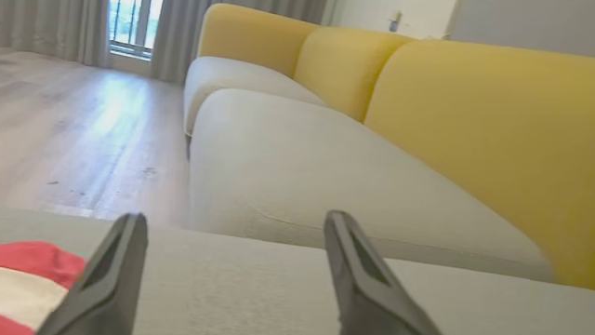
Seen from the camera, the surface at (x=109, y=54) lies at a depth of 11.5 feet.
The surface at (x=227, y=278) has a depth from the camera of 1.2 feet.
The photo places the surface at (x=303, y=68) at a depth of 8.8 feet.
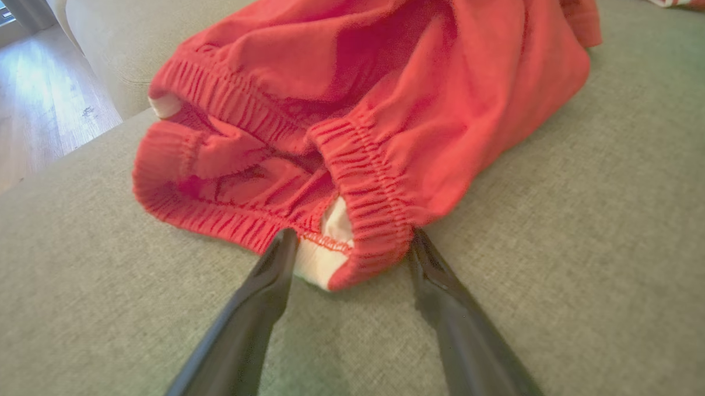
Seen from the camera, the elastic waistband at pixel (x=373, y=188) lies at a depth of 0.3 feet.
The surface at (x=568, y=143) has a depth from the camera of 0.4 feet.
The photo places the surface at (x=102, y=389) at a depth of 0.3 feet.
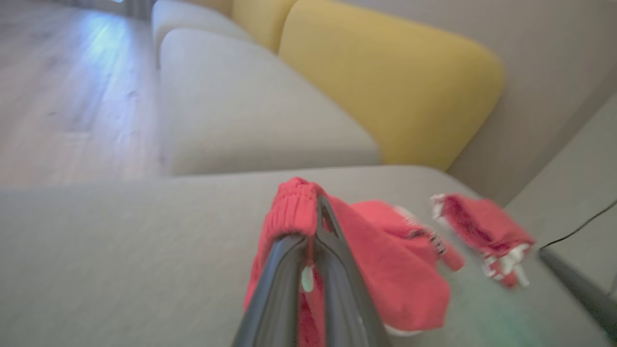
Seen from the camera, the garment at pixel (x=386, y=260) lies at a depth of 0.5 feet.
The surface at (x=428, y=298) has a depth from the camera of 0.6 feet.
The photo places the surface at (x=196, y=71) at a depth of 2.3 feet.
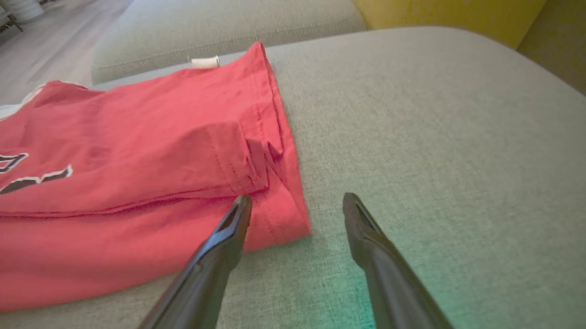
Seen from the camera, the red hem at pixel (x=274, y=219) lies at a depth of 0.4 feet.
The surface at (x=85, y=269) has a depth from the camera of 0.4 feet.
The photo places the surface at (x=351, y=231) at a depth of 0.3 feet.
